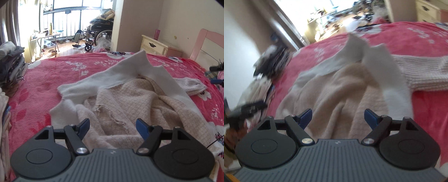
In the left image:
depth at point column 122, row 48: 162 centimetres
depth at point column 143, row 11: 126 centimetres
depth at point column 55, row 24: 208 centimetres
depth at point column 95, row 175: 4 centimetres
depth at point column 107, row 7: 196 centimetres
